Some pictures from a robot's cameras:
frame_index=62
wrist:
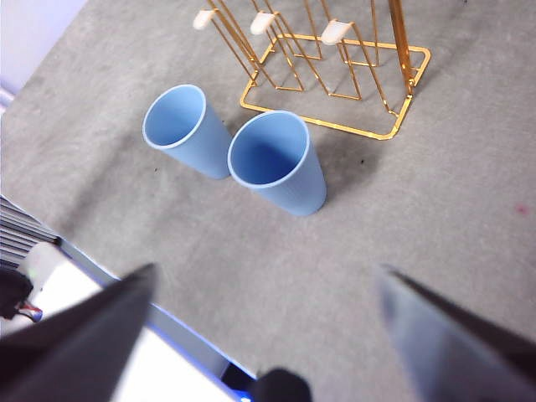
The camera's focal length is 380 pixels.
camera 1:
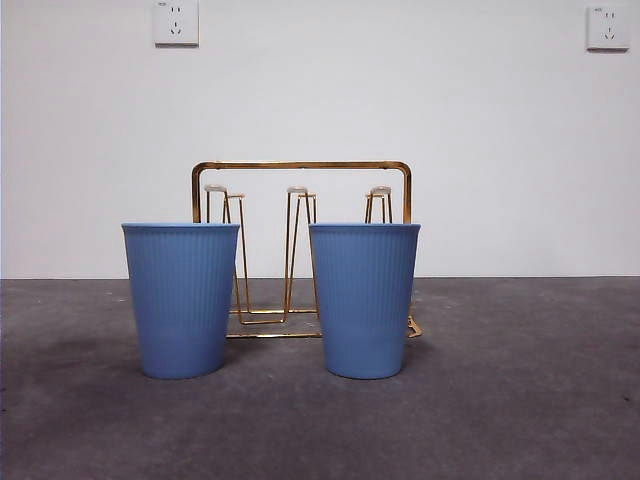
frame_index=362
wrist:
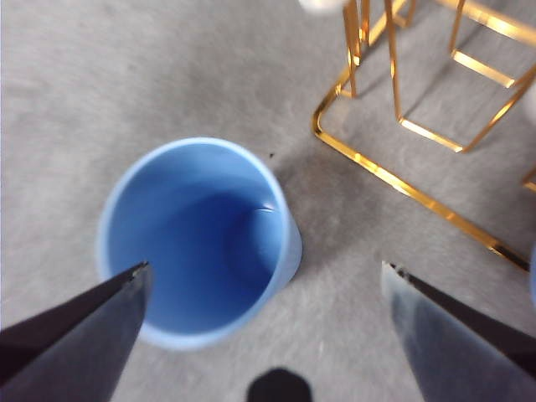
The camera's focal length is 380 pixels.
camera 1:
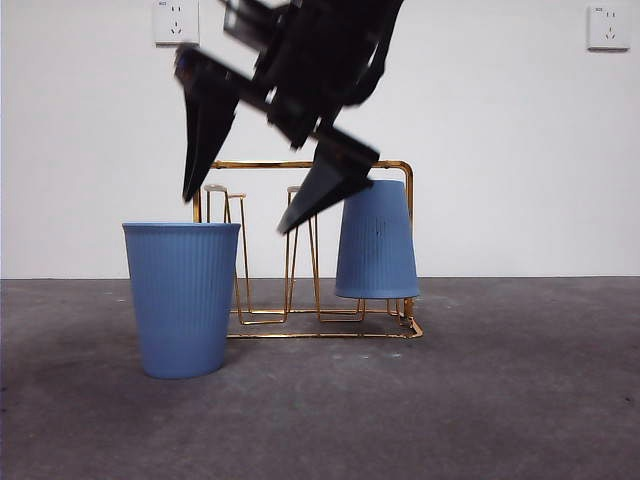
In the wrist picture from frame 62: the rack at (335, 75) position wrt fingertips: 0.080 meters to the right, 0.045 meters up, 0.402 meters forward
